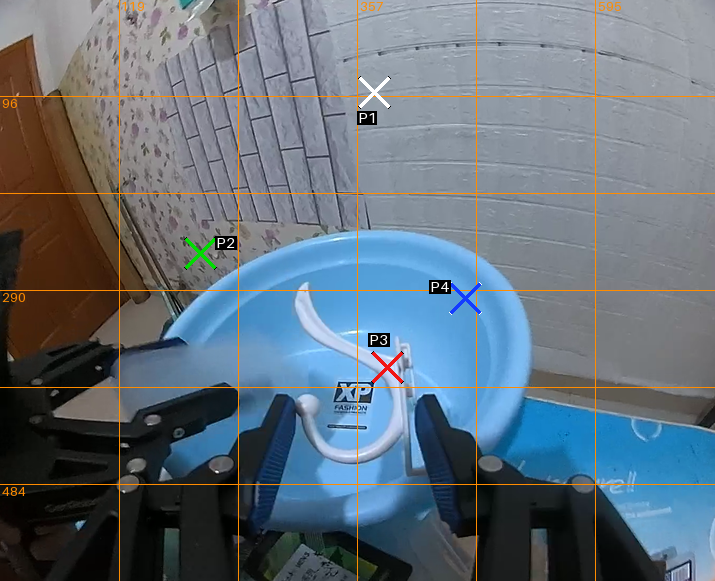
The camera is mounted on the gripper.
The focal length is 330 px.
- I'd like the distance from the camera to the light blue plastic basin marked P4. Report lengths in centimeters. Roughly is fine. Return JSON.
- {"estimate_cm": 23}
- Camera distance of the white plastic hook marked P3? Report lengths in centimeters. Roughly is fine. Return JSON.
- {"estimate_cm": 12}
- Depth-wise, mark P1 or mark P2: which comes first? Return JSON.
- {"estimate": "mark P1"}
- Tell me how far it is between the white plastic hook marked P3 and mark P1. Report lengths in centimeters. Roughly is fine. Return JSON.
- {"estimate_cm": 59}
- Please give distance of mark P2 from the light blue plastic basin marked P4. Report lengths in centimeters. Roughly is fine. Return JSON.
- {"estimate_cm": 119}
